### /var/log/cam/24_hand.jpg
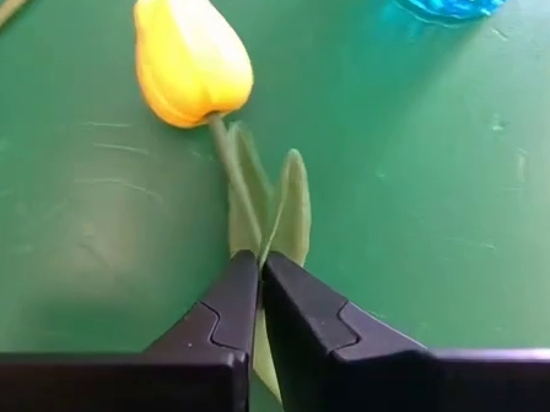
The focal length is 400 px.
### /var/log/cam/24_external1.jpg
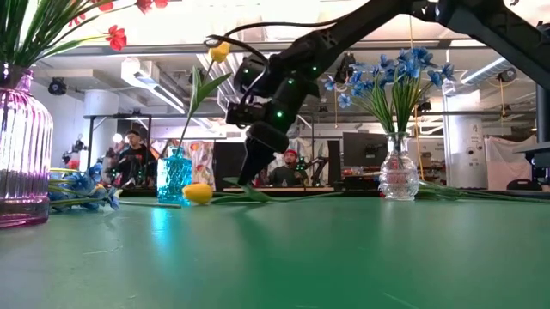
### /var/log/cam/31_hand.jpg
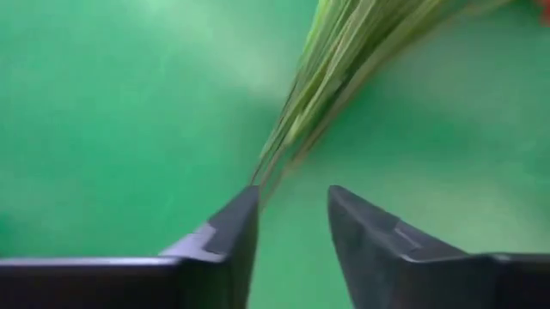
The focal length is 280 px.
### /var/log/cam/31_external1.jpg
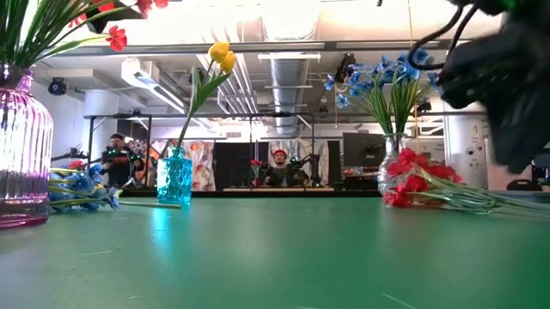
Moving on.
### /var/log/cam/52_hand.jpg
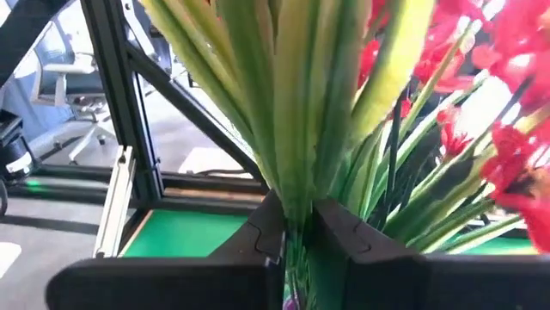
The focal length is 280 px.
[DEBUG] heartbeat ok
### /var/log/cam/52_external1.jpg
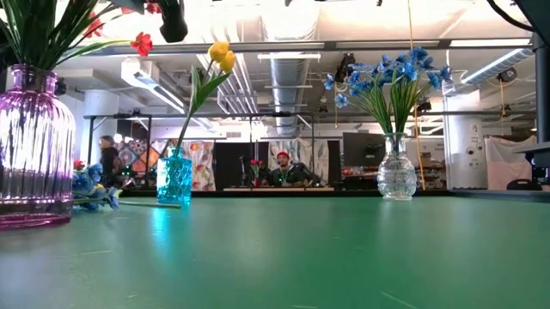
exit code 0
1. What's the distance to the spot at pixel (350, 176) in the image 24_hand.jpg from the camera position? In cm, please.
16.0
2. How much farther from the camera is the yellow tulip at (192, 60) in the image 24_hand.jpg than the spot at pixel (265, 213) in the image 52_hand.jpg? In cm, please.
3.7
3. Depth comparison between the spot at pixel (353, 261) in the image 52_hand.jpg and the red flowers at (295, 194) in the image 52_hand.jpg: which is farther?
red flowers at (295, 194) in the image 52_hand.jpg
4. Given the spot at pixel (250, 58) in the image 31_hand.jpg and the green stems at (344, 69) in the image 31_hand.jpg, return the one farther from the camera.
spot at pixel (250, 58) in the image 31_hand.jpg
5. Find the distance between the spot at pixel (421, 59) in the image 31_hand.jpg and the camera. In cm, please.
13.2
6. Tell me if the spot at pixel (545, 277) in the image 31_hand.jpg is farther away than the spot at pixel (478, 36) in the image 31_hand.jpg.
No
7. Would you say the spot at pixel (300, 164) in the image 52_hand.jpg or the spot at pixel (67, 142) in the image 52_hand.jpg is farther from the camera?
spot at pixel (67, 142) in the image 52_hand.jpg
